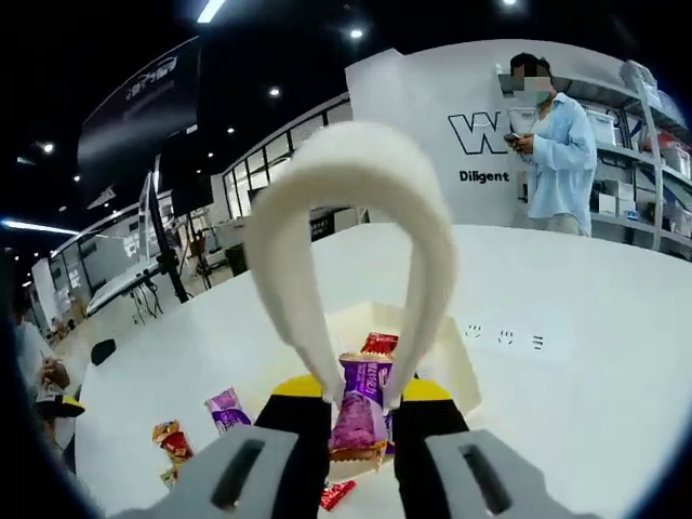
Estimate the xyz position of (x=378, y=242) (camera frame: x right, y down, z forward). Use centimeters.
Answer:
(6.0, -8.9, 67.6)

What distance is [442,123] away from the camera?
6.196 feet

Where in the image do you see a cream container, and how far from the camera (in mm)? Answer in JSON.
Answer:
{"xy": [460, 362], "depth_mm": 178}

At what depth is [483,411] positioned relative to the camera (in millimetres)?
144

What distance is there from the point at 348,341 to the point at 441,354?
107mm

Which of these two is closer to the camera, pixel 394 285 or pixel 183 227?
pixel 394 285

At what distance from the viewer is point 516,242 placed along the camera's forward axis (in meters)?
0.494

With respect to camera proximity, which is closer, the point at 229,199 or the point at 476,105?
the point at 476,105

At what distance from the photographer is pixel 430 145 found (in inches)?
81.44

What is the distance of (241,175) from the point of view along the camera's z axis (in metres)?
4.595

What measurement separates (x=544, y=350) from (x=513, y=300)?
4.45 inches

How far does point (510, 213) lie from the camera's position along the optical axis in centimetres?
187.1

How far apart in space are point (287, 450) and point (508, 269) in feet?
1.466

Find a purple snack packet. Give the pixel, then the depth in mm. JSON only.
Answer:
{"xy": [362, 409], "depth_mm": 80}

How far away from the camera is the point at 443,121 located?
186.7cm

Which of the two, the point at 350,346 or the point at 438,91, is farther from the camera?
the point at 438,91

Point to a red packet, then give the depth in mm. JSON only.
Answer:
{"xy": [378, 344], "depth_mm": 227}

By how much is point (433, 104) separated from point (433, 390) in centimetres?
263.4

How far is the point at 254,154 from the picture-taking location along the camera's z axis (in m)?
4.154

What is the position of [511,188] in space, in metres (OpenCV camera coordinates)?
(1.509, -0.826, 1.766)
